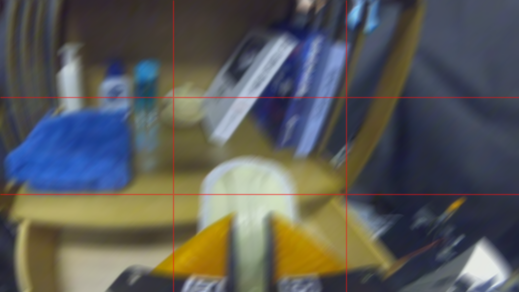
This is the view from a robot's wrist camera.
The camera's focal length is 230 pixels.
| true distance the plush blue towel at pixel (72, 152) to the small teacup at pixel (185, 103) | 235 mm |
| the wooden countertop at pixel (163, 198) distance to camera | 275 mm |
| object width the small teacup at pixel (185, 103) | 67 mm |
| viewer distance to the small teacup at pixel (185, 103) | 416 mm |
